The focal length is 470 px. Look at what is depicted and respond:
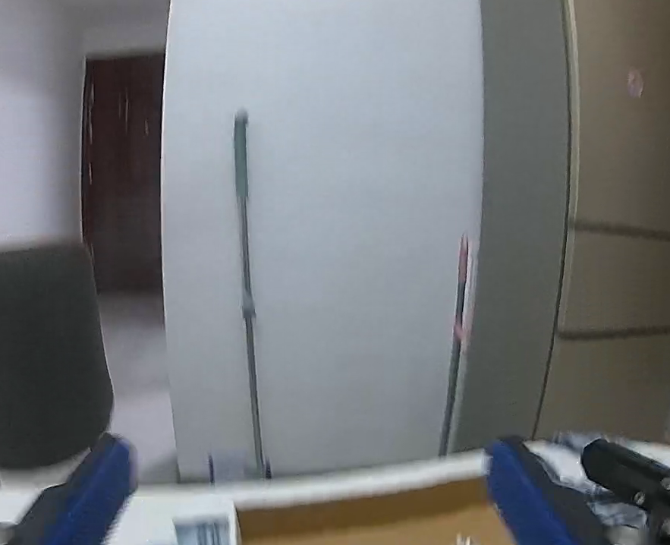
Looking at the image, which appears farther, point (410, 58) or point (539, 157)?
point (410, 58)

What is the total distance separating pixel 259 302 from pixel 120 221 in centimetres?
288.6

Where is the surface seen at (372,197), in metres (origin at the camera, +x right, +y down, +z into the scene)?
(0.111, -0.218, 1.350)

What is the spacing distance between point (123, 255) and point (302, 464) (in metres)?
2.953

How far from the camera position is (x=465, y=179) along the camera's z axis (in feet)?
4.547

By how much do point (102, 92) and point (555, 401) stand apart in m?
3.990

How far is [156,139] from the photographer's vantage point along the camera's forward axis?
3.591 metres

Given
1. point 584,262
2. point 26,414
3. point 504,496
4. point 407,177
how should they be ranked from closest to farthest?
point 504,496 < point 26,414 < point 584,262 < point 407,177

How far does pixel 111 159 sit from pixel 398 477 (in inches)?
153.38

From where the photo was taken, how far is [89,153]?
3.542 meters

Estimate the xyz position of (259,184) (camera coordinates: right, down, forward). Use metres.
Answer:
(-0.210, -0.249, 1.291)

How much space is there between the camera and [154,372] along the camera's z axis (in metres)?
2.449

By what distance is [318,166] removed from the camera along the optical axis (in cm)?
131.0

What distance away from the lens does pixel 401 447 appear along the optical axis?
1.524 m

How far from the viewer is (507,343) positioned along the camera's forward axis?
1.234 m

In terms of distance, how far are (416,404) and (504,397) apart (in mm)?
355

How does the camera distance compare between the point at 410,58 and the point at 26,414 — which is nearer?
the point at 26,414

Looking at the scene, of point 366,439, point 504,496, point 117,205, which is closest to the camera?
point 504,496

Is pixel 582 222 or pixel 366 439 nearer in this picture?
pixel 582 222

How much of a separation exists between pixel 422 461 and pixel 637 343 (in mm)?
868

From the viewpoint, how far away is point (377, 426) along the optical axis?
1.490m

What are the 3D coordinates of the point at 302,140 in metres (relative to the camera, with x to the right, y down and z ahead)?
(-0.090, -0.375, 1.289)

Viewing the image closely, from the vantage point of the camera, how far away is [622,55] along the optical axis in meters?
0.865
